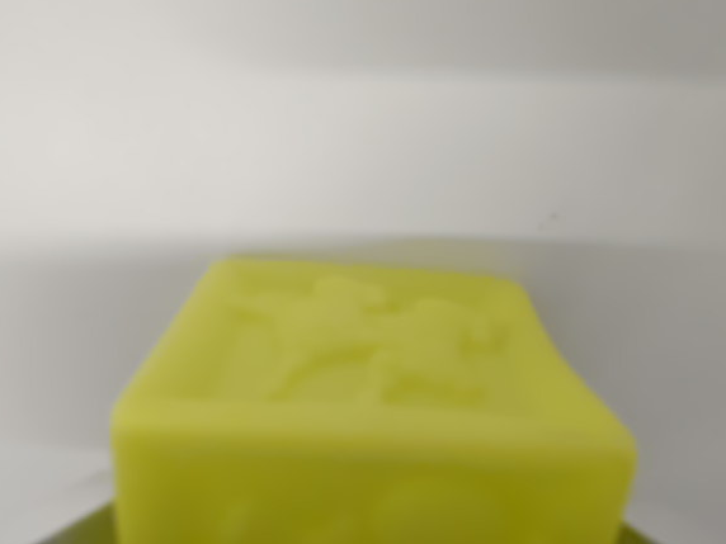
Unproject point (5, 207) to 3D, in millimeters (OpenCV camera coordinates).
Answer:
(-63, -11, 113)

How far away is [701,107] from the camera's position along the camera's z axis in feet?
0.358

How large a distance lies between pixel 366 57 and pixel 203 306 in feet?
0.160

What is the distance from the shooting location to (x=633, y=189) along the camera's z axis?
11.3cm

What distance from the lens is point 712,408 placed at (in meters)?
0.125

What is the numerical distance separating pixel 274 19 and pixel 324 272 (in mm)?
43

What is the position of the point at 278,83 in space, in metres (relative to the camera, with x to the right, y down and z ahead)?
(-0.014, -0.032, 0.108)

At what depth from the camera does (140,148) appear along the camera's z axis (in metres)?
0.111

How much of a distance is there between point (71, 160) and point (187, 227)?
22 mm

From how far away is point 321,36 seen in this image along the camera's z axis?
0.346ft

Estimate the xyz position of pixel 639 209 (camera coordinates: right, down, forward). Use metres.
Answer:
(0.049, -0.011, 0.114)

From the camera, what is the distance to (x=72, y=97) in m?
0.108

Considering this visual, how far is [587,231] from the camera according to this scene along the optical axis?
4.52 inches

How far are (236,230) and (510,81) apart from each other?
5.4cm

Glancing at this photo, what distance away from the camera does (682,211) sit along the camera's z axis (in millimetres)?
114

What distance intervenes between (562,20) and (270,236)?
0.199ft

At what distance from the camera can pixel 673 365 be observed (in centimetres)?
12.2
